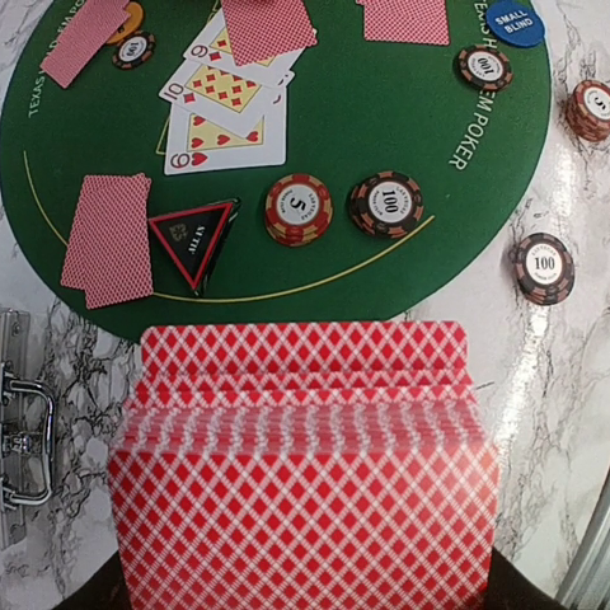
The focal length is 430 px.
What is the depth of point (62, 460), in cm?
29.1
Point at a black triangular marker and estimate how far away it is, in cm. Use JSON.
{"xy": [193, 235], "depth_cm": 26.8}
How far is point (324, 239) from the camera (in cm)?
26.7
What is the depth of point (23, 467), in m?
0.29
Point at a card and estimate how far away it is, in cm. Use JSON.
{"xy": [198, 145], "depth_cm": 28.2}
